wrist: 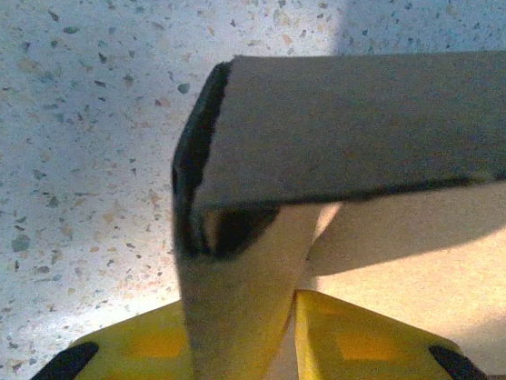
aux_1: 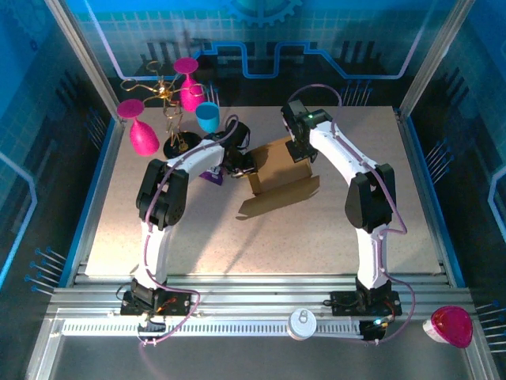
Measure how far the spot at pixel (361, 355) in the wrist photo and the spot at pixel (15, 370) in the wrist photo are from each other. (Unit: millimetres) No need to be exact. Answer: 102mm
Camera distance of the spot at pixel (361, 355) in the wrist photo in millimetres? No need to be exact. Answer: 68mm
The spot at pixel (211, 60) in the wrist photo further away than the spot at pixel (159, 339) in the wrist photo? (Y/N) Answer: Y
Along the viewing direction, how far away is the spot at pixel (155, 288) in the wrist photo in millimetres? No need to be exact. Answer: 118mm
